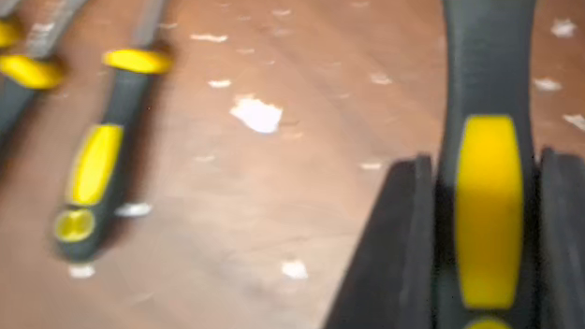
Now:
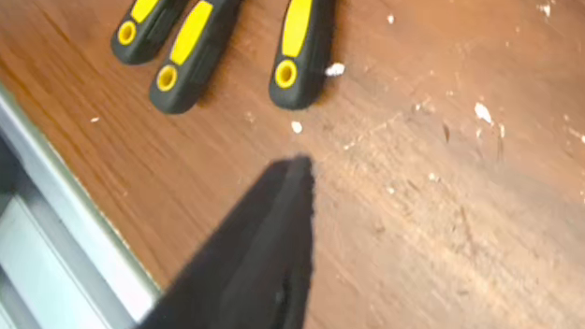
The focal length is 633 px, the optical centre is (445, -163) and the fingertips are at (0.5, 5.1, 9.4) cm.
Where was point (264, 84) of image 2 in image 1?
[44, 223]
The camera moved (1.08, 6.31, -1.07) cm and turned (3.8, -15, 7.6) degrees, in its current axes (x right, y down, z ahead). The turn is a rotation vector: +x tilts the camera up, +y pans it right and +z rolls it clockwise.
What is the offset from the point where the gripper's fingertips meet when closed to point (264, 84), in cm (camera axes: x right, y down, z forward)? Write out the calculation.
In image 1: (44, 223)
Lens distortion: small
With the camera's turn undone = (44, 223) rotated by (-3.8, 15, -7.6) degrees = (286, 273)
Shift in y = 273 − 84 = 189 px
Pixels from centre = 273 − (-163) = 436 px
Depth = (focal length × move down − pixels from centre × move ahead) / shift = (633 × 6.31 − 436 × (-1.07)) / 189 = (3994.23 − (-466.52)) / 189 = 4460.75 / 189 = 23.6 cm
Right of the camera ≈ -6.8 cm
Down from the camera ≈ 8.6 cm
From the fingertips = (right, down, depth) − fingertips = (-6.8, 8.6, 23.6) − (0.5, 5.1, 9.4) = (-7.3, 3.5, 14.2) cm
Between the fingers? no
